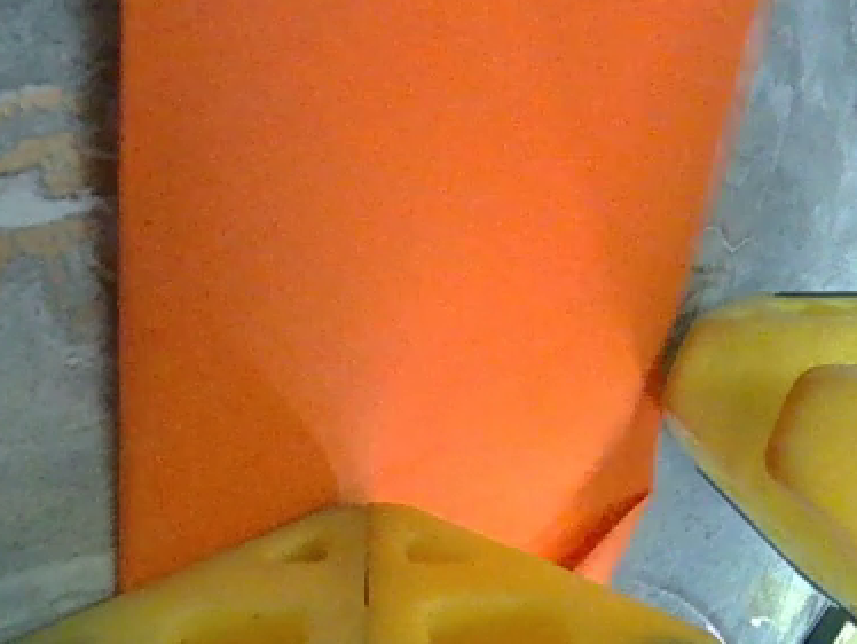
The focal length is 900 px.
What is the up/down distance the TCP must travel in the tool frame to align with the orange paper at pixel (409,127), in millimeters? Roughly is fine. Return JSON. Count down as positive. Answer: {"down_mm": -45}
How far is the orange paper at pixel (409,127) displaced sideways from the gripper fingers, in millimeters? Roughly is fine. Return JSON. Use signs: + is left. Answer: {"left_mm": -4}
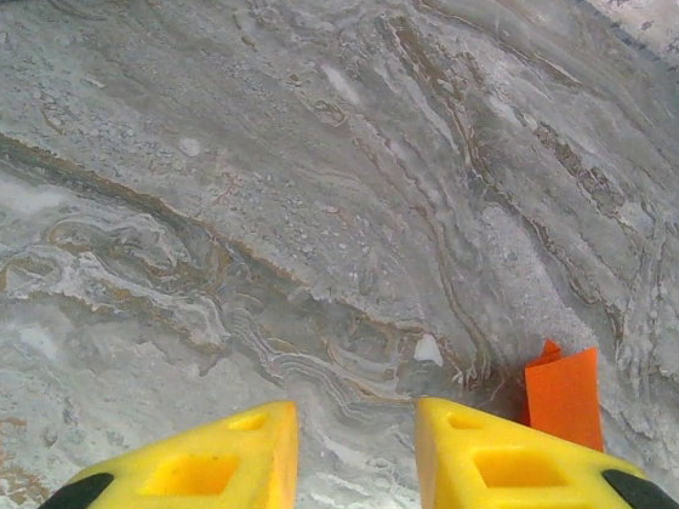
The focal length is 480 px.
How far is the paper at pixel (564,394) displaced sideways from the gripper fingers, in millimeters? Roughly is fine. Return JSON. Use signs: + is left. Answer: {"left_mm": -142}
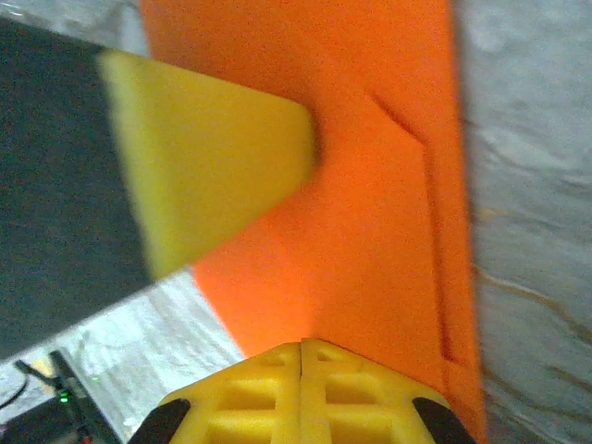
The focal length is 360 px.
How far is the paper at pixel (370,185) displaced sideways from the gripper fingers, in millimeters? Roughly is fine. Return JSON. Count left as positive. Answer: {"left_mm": -13}
